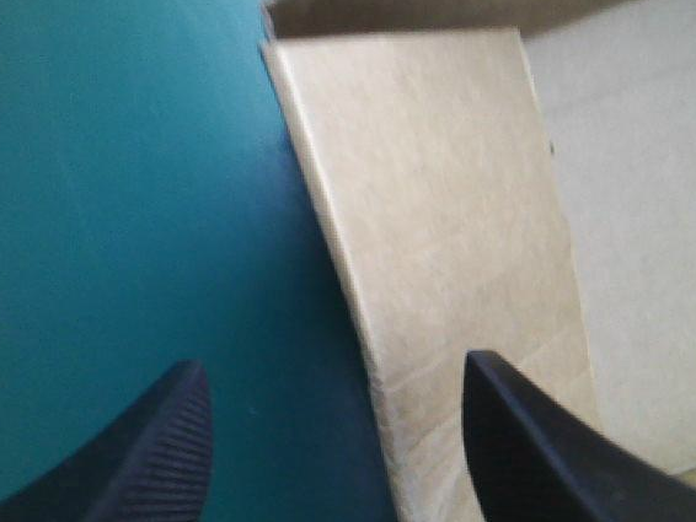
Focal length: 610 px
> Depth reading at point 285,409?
251 millimeters
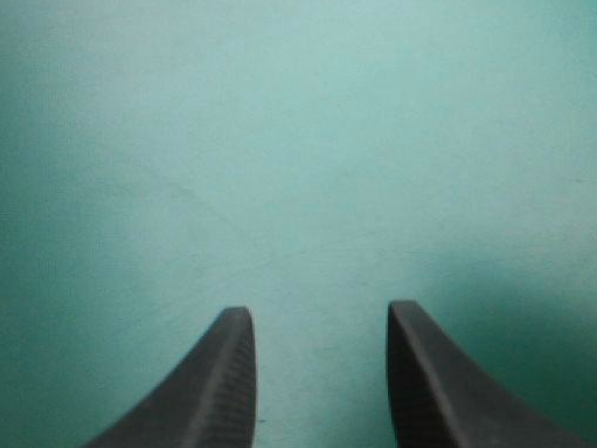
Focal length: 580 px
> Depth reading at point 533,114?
479 millimeters
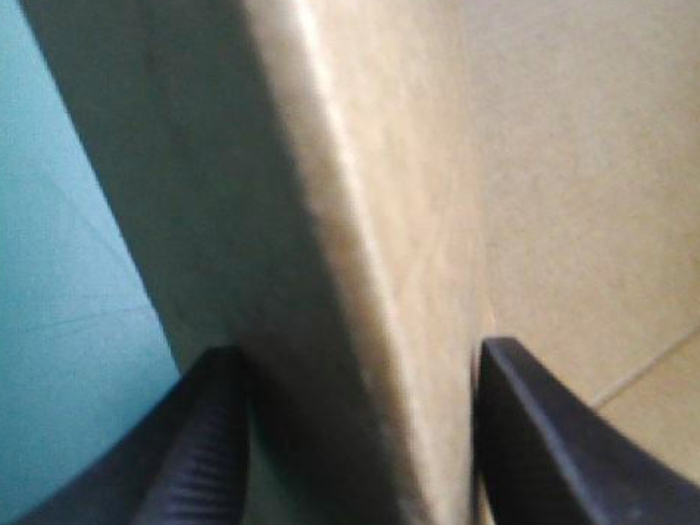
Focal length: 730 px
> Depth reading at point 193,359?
142 millimeters
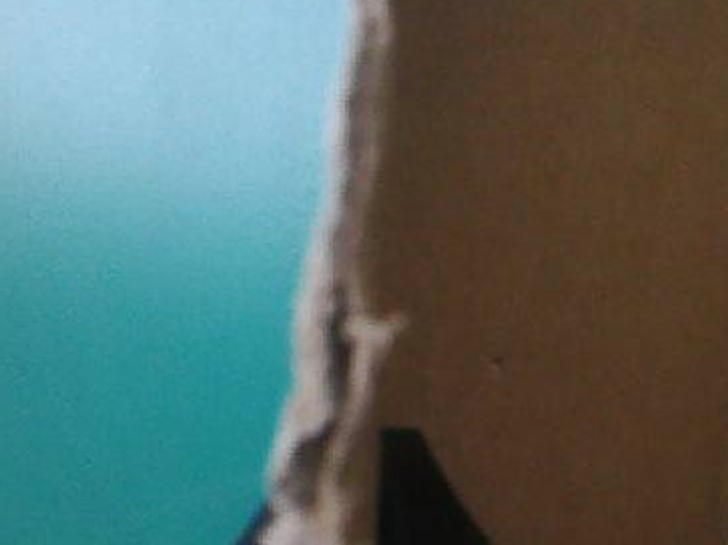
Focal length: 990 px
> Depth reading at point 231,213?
417 millimeters
